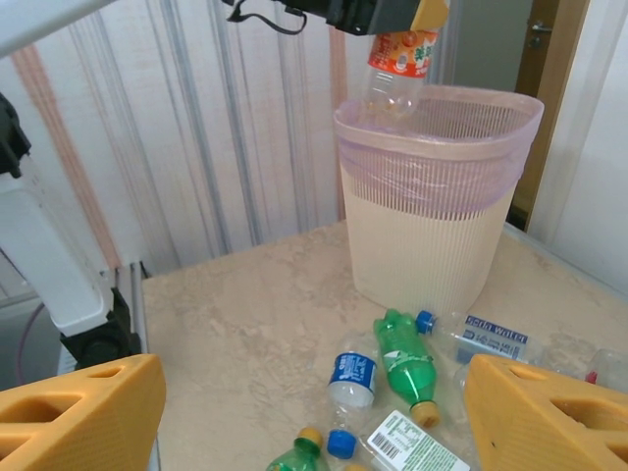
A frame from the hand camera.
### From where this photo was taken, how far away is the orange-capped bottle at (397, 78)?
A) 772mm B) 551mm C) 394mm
C

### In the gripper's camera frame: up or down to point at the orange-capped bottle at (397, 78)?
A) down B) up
B

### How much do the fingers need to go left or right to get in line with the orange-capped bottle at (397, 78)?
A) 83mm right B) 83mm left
A

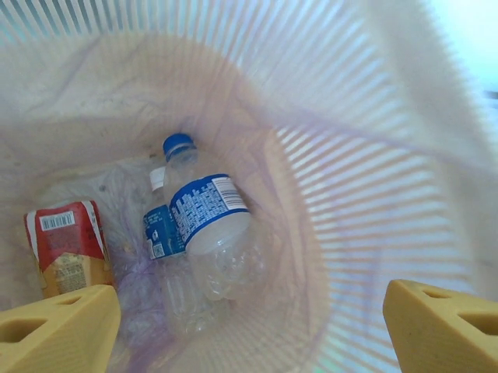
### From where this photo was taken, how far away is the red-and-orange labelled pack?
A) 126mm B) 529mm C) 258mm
C

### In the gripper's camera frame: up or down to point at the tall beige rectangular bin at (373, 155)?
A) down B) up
B

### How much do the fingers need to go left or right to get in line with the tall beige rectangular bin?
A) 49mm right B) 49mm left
A

